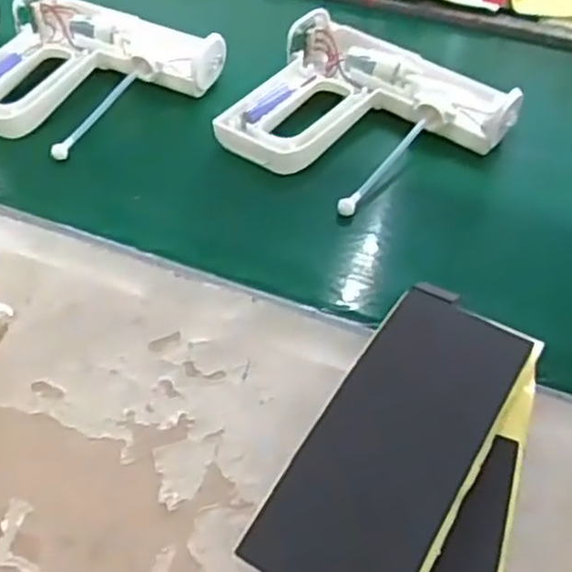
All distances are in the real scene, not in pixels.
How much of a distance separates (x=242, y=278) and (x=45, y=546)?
234 millimetres

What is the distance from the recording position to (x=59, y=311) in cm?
51.1

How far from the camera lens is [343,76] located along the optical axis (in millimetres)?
668

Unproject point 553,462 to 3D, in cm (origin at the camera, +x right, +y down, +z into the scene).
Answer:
(16.1, 10.6, 44.7)

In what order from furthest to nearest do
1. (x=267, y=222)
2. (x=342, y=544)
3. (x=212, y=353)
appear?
(x=267, y=222) → (x=212, y=353) → (x=342, y=544)

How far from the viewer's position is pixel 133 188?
1.983ft

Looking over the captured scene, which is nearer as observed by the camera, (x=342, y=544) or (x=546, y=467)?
(x=342, y=544)

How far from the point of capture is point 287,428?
0.463 m

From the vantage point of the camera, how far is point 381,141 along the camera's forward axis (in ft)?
2.056

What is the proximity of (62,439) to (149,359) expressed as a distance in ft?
0.252

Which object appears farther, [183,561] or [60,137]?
[60,137]

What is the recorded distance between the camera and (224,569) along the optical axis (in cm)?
41.3

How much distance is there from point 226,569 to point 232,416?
9.4 centimetres

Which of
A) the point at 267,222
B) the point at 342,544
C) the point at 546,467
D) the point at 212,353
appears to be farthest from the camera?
the point at 267,222

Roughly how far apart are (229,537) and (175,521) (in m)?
0.034

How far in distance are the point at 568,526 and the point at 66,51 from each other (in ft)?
1.918

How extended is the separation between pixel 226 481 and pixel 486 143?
0.363m

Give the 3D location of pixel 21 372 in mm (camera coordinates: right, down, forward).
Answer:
(-181, 59, 484)

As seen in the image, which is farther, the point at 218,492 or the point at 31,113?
the point at 31,113

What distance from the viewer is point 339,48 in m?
0.689

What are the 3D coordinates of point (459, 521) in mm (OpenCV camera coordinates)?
(96, 131, 410)

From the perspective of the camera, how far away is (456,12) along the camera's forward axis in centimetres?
74.6

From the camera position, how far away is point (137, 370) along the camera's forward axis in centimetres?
48.6
